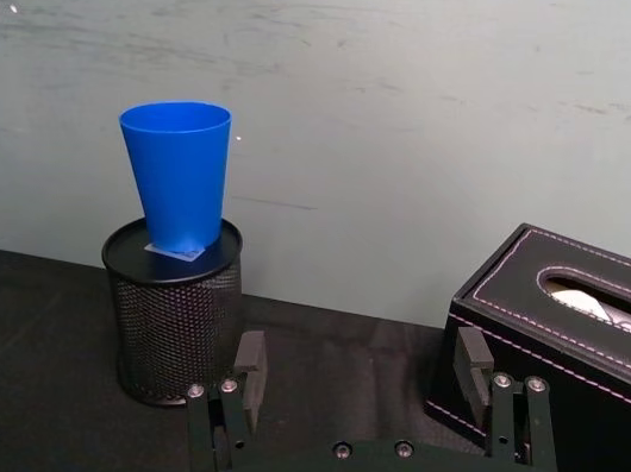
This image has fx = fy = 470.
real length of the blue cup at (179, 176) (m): 0.094
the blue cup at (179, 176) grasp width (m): 0.050
